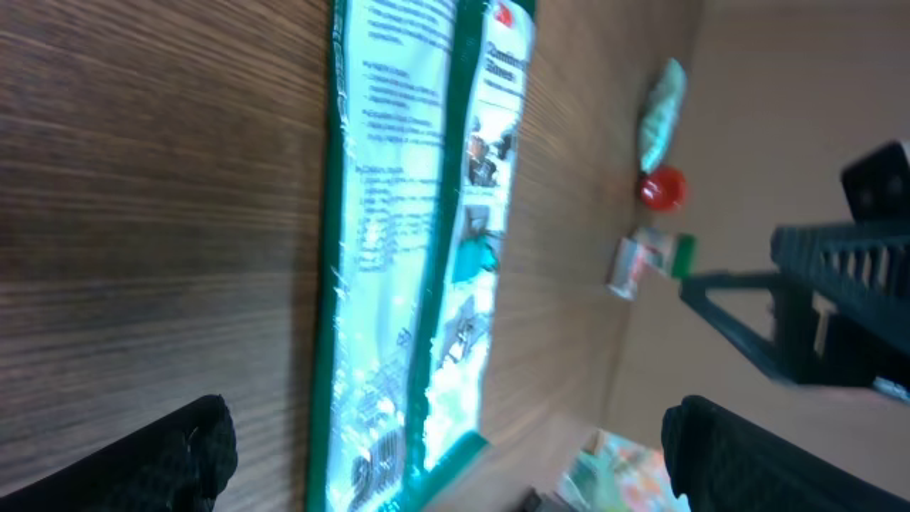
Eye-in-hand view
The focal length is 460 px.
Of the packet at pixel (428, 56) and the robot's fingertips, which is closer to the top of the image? the packet at pixel (428, 56)
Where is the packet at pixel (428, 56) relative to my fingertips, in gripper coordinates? left 1.0 cm / up 6.4 cm / forward 11.8 cm
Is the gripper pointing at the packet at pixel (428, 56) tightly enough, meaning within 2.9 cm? no
